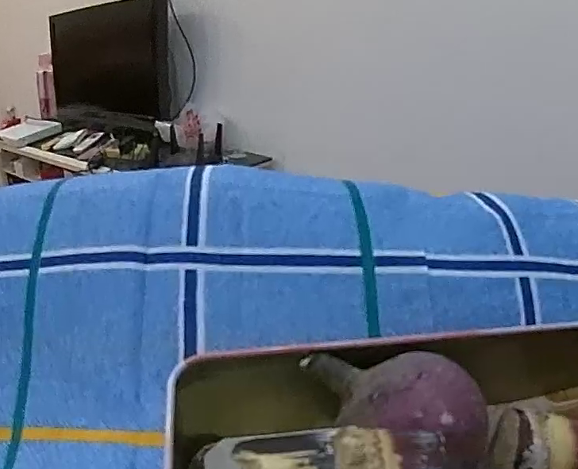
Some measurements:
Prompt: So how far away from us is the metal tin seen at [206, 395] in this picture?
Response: The distance between the lens and the metal tin seen at [206, 395] is 0.153 metres.

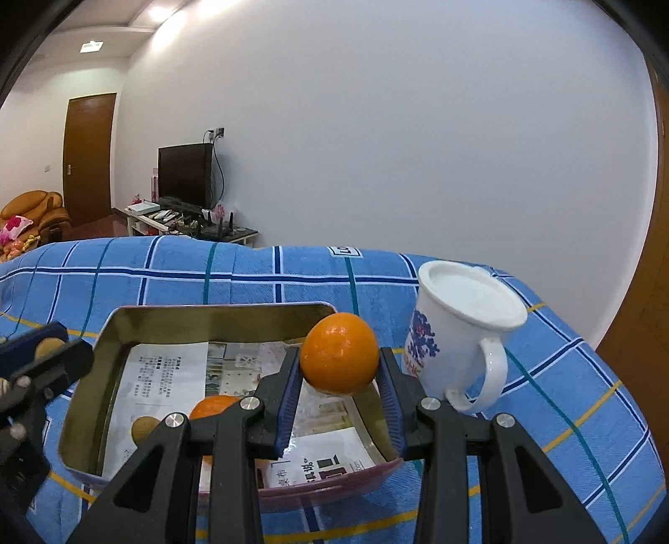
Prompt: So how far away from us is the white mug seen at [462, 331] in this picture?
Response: The distance between the lens and the white mug seen at [462, 331] is 0.158 metres.

